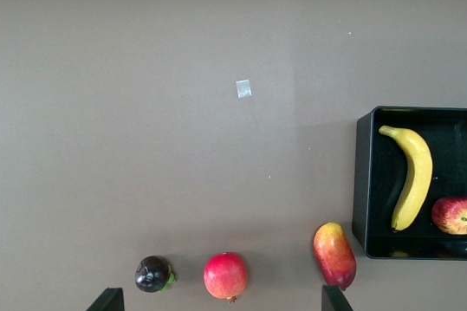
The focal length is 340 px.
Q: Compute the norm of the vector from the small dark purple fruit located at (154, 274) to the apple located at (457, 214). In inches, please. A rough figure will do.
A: 21 in
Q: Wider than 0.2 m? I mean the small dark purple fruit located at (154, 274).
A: No
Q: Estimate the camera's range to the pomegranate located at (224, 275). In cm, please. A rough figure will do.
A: 57 cm
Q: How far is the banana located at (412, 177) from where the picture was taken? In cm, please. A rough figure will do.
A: 59 cm
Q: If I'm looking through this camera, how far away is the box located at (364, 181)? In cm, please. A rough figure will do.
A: 55 cm
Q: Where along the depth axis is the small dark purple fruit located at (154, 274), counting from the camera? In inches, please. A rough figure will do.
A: 23 in
